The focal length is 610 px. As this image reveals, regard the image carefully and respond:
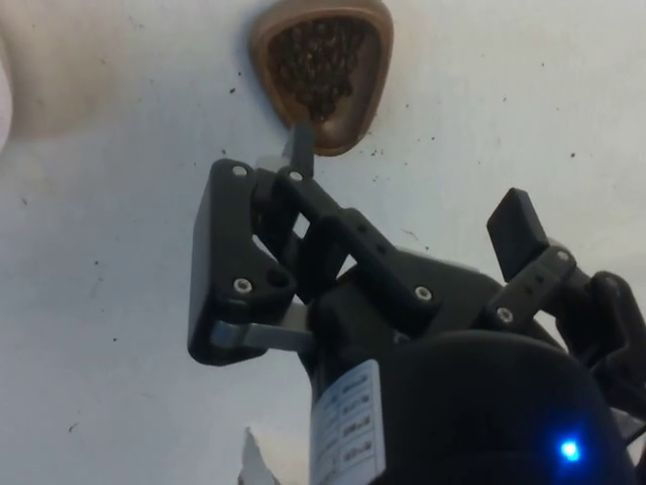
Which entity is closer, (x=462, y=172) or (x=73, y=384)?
(x=462, y=172)

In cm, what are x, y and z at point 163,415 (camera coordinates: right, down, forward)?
(-14.5, 14.5, 55.1)

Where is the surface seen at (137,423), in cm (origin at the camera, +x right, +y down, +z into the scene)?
(-16.8, 15.3, 55.4)

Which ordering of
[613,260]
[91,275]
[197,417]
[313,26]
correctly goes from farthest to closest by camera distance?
[197,417] → [613,260] → [91,275] → [313,26]

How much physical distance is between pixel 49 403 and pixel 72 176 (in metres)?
0.24

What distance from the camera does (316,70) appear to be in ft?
1.11

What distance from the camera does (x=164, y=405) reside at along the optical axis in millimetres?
541

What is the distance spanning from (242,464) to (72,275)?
0.947ft

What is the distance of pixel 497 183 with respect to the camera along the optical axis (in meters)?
0.42

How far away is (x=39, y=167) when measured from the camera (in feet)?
1.21

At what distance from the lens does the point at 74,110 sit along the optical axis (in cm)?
34.7

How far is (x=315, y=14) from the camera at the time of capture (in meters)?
0.30

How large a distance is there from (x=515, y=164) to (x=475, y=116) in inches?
2.00

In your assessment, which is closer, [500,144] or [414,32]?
[414,32]

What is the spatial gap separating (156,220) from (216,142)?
0.237 feet

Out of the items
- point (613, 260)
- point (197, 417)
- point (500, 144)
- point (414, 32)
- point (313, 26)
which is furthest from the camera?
point (197, 417)

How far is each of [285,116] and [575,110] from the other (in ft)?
0.61

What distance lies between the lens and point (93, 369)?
497 millimetres

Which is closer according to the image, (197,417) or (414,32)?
(414,32)

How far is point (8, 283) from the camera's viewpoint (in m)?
0.42

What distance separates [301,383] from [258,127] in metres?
0.26

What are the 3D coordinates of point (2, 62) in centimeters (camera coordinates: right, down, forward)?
(-14.4, -8.5, 27.6)

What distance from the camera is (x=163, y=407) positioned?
543 millimetres
